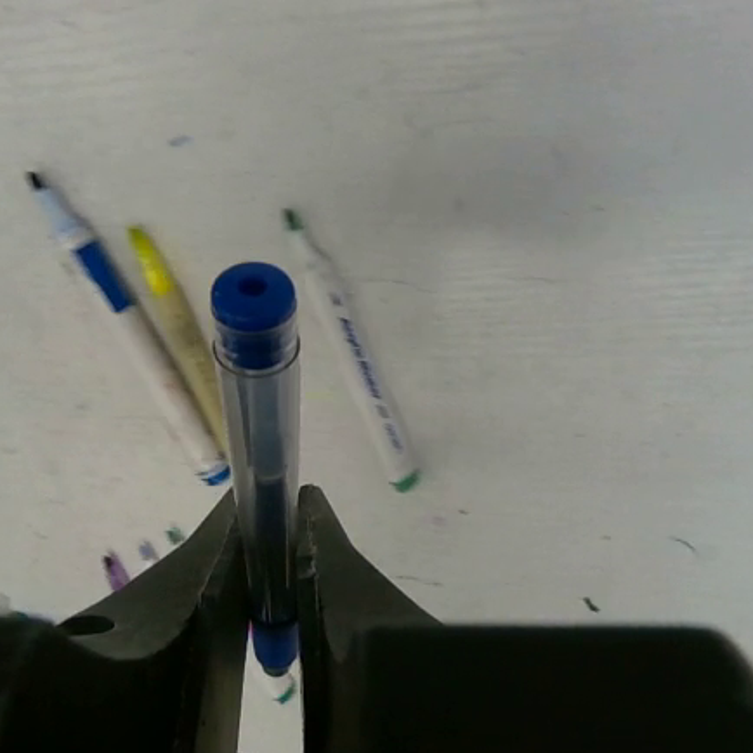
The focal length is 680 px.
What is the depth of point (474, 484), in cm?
26.2
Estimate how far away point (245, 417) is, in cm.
8.9
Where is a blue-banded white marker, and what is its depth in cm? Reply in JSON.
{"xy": [72, 233], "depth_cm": 25.4}
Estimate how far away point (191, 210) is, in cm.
24.2
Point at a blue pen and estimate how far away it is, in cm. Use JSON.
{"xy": [254, 294], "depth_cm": 8.0}
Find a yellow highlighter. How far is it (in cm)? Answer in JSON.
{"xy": [179, 330], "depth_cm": 26.0}
